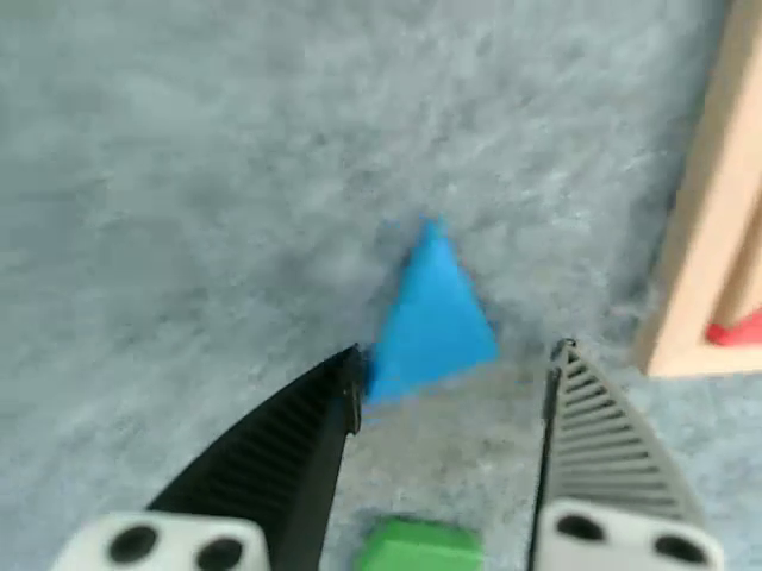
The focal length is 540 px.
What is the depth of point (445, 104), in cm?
9.3
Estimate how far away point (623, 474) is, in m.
0.084
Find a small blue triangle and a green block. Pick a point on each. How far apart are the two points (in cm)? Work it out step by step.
Small blue triangle: pixel (437, 336), depth ≈ 11.2 cm
Green block: pixel (403, 546), depth ≈ 15.4 cm
Offset in the image plane ≈ 6.4 cm
Depth offset = 15.4 − 11.2 = 4.2 cm
Straight-line distance = √(offset in the image plane² + depth offset²) = √(6.4² + 4.2²) = 7.7 cm
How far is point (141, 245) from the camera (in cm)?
10.2
